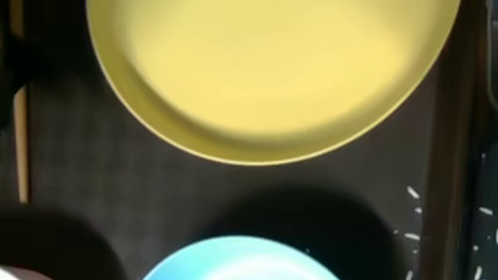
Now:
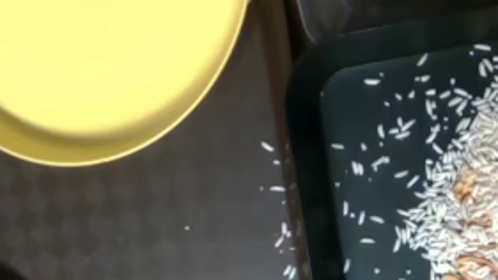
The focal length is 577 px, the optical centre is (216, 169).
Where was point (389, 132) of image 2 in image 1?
out of view
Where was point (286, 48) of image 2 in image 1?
[459, 102]
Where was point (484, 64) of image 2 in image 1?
out of view
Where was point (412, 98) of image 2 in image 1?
out of view
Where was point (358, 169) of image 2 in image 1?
out of view
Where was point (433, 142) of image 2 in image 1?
out of view
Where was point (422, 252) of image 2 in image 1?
out of view
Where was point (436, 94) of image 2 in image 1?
out of view
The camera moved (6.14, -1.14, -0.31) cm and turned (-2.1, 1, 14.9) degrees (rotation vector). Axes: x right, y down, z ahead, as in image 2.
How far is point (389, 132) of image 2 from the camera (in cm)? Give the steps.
Same point in image 1: out of view, so can't triangulate
Depth ≈ 25.7 cm
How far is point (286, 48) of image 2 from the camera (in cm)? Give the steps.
Same point in image 1: (459, 102)
Lens distortion: small
Corrected for the turn = (459, 102) rotated by (2.1, -1, -14.9) degrees = (421, 22)
Shift in x = 421 - 286 = 135 px
Pixels from centre = 421 - 216 = 205 px
Depth = (focal length * move right - pixels from centre * move ahead) / shift = (577 * 6.14 - 205 * (-0.31)) / 135 = (3542.78 - (-63.55)) / 135 = 3606.33 / 135 = 26.7 cm
